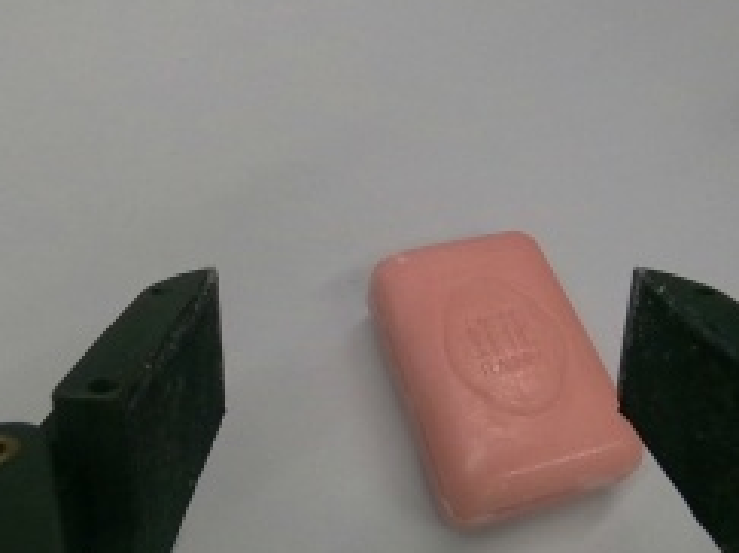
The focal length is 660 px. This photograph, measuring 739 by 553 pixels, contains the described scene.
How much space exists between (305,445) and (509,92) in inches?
6.86

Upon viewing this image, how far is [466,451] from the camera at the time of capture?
16.0 centimetres

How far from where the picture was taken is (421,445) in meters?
0.171

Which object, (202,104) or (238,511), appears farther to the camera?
(202,104)

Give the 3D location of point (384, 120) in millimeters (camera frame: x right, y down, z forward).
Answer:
(6, -63, 264)

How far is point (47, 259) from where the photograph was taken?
0.215 metres

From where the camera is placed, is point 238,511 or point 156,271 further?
point 156,271

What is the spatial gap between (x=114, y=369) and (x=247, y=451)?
117 millimetres

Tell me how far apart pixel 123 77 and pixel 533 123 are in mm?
169

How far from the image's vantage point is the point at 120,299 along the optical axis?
208mm

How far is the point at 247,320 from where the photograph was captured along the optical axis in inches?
8.16

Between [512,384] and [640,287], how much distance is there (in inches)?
2.97

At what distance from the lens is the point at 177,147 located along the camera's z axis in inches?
9.79

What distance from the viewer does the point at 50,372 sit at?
0.192 metres

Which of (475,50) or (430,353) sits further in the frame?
(475,50)

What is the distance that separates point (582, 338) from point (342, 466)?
7.4cm

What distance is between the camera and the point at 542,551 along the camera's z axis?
0.173 m

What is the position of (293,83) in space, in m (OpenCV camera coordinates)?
(-0.032, -0.080, 0.274)

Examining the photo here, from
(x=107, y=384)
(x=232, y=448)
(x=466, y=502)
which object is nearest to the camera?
(x=107, y=384)

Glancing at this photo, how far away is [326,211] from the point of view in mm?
235

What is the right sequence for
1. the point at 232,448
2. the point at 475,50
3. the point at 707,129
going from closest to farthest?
1. the point at 232,448
2. the point at 707,129
3. the point at 475,50

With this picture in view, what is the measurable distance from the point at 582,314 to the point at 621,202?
0.056m

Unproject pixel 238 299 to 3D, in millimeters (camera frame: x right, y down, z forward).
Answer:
(-42, 7, 212)
